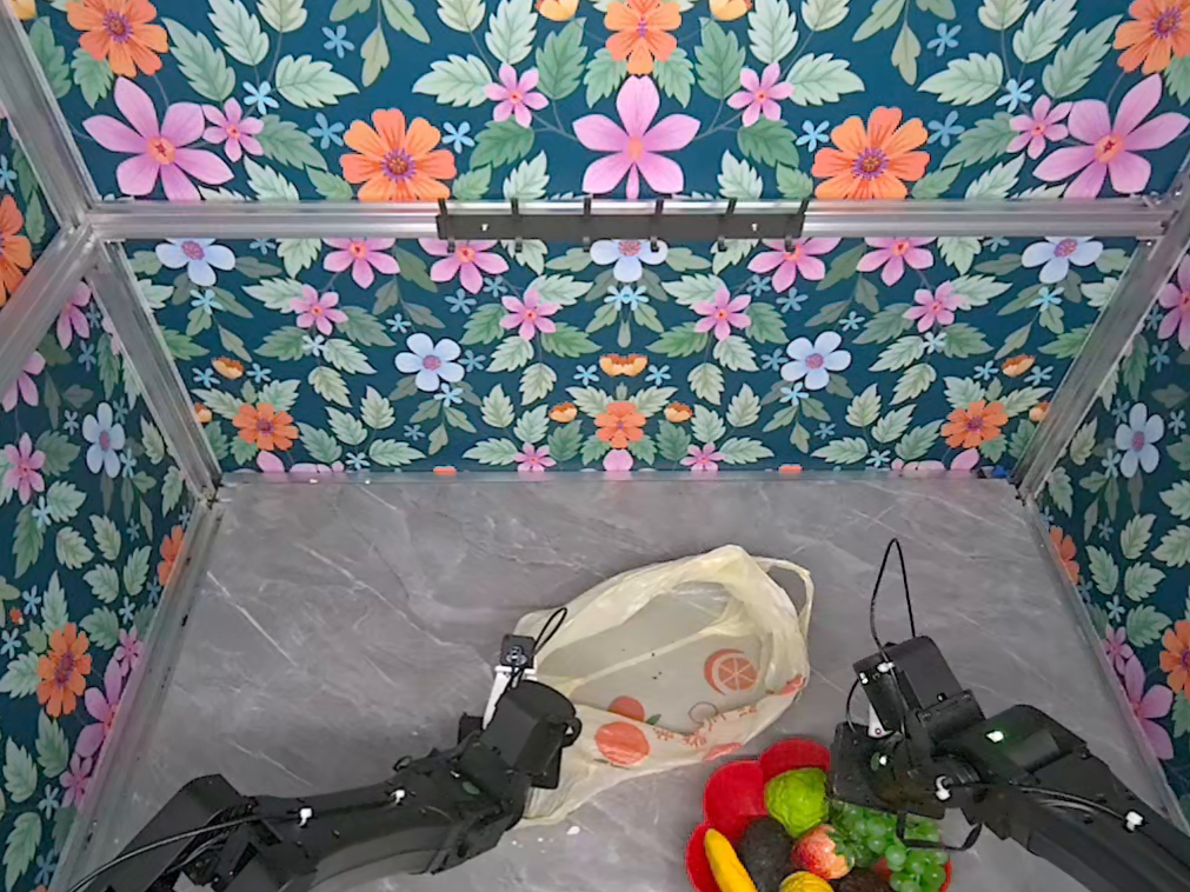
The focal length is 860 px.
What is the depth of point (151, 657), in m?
1.100
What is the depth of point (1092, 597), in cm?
113.7
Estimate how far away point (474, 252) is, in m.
1.001
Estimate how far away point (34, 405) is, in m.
0.904
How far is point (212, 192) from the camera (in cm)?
93.5
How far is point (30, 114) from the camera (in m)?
0.847
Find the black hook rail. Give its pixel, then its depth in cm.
(788, 230), 94.3 cm
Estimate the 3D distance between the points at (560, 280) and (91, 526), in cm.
62.8
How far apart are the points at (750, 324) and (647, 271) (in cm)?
15.5
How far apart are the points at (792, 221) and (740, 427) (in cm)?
32.5
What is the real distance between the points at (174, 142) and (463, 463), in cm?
53.0
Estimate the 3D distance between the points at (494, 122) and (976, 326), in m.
0.639
